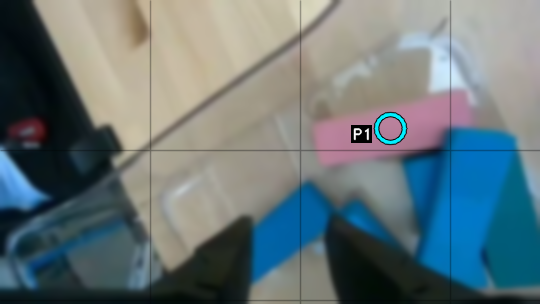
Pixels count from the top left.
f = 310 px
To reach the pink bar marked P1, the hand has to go right.
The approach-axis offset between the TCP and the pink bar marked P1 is 59 mm.
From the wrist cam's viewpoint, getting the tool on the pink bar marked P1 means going up.
